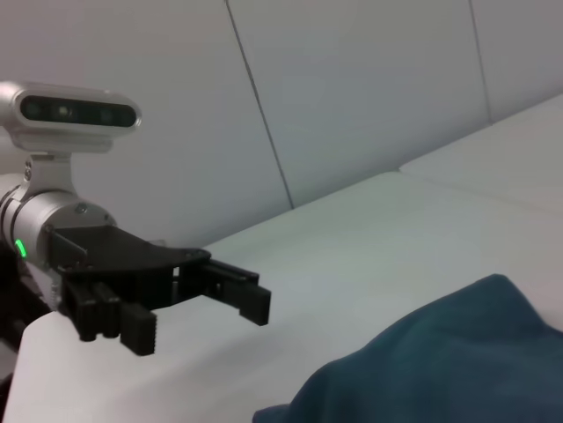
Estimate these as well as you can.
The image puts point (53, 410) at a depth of fifty-two centimetres.
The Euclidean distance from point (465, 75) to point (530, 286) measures fifty-five centimetres.
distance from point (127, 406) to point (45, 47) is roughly forty-nine centimetres
